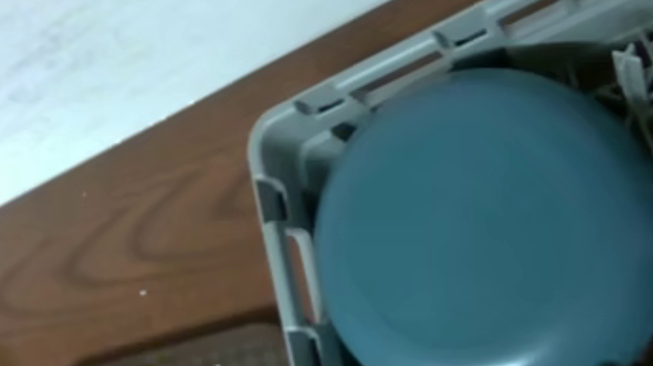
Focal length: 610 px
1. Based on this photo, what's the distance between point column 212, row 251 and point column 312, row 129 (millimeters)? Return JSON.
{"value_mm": 167}
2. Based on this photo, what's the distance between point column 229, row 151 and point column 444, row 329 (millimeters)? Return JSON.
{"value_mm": 281}
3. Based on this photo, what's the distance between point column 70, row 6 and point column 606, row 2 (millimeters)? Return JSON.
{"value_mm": 329}
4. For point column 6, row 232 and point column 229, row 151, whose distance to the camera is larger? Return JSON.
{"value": "point column 6, row 232"}
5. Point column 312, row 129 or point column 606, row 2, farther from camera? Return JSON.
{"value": "point column 312, row 129"}
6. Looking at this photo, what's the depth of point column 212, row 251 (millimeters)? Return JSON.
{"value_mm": 511}
